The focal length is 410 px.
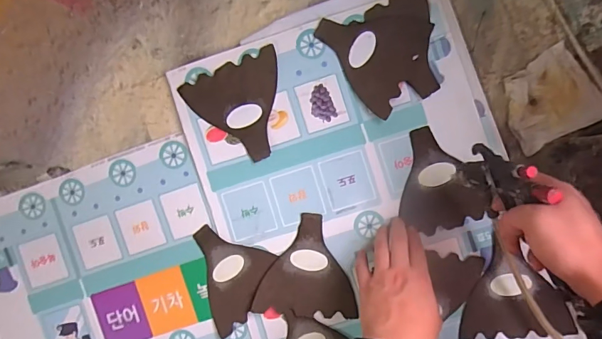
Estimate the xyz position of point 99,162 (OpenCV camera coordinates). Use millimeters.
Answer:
(-284, -11, 573)

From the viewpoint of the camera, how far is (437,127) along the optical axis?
536 mm

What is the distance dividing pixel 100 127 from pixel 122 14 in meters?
0.158

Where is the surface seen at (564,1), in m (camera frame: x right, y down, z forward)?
(0.332, -0.212, 0.512)

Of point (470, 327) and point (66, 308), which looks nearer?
point (470, 327)

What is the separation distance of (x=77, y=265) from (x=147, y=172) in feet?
0.576

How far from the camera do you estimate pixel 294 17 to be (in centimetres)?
54.3

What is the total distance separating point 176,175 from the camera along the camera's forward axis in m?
0.567

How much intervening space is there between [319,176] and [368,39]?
19.3 centimetres

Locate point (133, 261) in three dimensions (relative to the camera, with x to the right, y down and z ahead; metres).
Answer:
(-0.239, 0.132, 0.580)

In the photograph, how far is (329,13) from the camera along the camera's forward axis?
53.9cm

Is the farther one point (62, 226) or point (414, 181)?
point (62, 226)

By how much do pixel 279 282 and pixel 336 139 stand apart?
20.9 centimetres

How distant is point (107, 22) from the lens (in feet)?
1.672

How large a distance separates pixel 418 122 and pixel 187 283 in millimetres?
388

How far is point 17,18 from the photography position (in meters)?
0.413

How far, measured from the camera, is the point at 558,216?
348mm

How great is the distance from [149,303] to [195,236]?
4.67 inches

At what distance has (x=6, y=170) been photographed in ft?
1.805

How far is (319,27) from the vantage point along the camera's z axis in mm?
538
